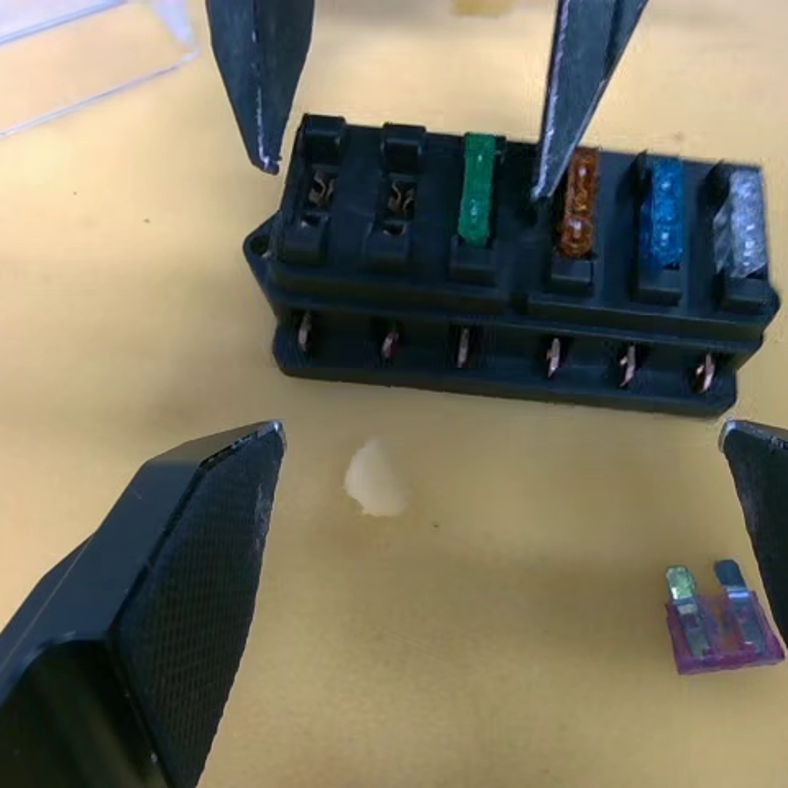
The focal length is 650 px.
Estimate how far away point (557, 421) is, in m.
0.14
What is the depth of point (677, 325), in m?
0.12
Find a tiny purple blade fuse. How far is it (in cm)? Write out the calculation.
Pixel: (721, 624)
Endpoints: (715, 564), (729, 668)
Span in the image = √((729 - 715)² + (668 - 564)²) = 105 px
Physical span ≈ 1.8 cm
Distance from the camera = focal length × physical span / span in the image = 650 × 1.8 / 105 = 11.1 cm
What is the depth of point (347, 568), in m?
0.12
